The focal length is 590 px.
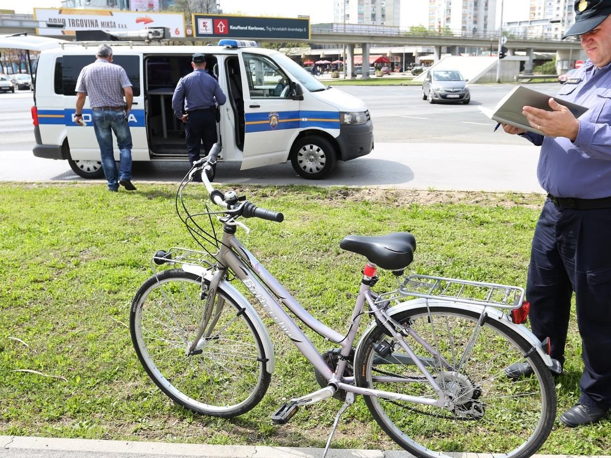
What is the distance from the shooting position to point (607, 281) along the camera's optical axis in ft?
8.87

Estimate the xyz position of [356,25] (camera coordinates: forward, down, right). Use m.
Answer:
(68.71, -23.79, 6.05)

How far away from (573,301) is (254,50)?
20.3 feet

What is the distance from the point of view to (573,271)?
2864mm

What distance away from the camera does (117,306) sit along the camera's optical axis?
454 cm

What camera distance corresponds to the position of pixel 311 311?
4.31 meters

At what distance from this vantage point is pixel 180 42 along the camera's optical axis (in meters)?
53.4

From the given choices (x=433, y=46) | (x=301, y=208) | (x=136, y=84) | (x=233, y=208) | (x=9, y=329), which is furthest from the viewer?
(x=433, y=46)

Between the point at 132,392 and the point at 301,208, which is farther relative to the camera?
the point at 301,208

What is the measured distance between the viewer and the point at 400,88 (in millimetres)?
42172

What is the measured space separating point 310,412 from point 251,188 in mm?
5421

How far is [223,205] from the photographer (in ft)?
9.40

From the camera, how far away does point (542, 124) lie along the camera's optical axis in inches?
94.2

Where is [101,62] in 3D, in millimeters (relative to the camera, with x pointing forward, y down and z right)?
(8142, -2223, -2703)

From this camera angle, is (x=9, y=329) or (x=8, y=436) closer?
(x=8, y=436)

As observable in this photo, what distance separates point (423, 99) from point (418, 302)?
86.3ft

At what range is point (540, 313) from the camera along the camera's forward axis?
128 inches

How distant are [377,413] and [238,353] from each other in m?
0.80

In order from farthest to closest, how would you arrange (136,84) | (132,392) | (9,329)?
(136,84) > (9,329) > (132,392)

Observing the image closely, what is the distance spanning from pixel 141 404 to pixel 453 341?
1805mm

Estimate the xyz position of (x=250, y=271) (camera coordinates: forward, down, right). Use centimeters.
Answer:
(295, 21, -27)

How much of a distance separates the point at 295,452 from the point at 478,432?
908 mm

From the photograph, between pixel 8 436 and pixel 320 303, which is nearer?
pixel 8 436
